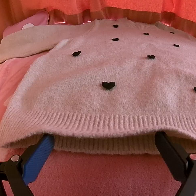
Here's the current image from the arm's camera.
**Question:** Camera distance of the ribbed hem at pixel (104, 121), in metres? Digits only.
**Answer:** 0.131

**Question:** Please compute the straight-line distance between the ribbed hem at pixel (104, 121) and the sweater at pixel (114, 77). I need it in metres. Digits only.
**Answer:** 0.081

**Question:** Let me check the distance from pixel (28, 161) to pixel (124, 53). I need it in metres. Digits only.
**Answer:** 0.246

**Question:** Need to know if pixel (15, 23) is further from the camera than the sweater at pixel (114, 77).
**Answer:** Yes

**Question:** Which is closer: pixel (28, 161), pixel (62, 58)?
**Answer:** pixel (28, 161)

